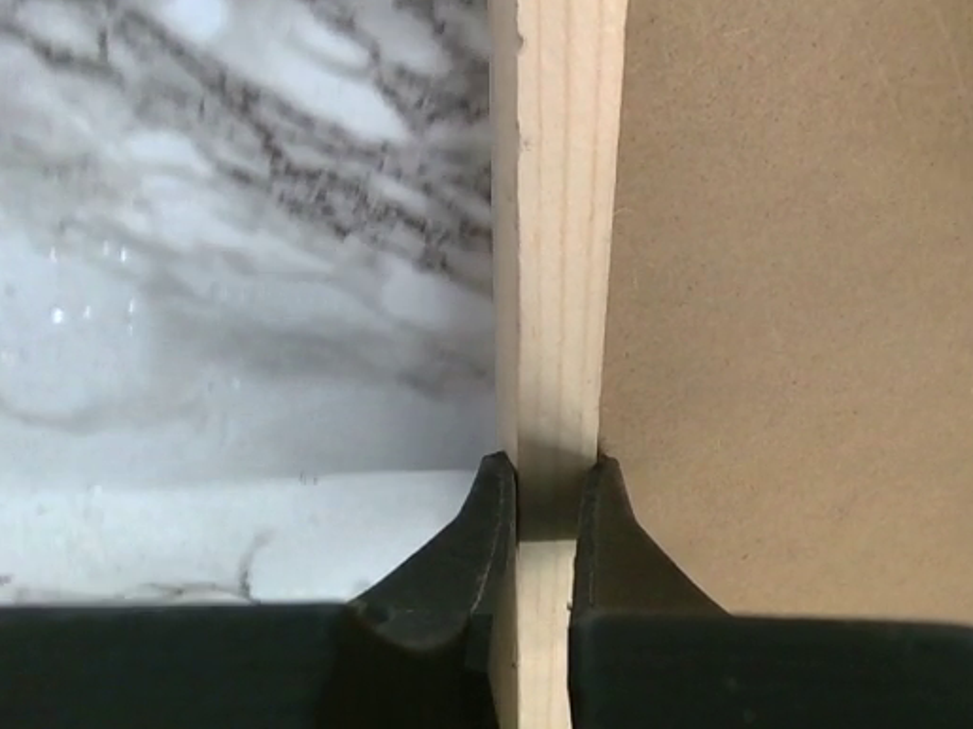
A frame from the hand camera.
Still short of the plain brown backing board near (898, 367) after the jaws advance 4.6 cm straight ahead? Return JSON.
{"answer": false}
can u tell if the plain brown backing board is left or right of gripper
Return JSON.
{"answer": "right"}
